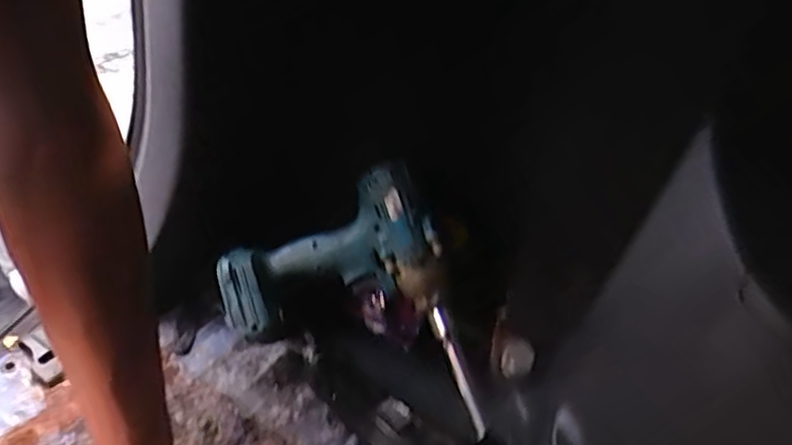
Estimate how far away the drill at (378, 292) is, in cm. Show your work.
Opposite edges: (407, 171), (475, 438)
Actual span ≈ 24.6 cm
Span in pixels = sqrt((475 - 407)^2 + (438 - 171)^2) = 276 px
Focal length ≈ 650 px
Depth = focal length * actual span / span in pixels = 650 * 24.6 / 276 = 57.9 cm
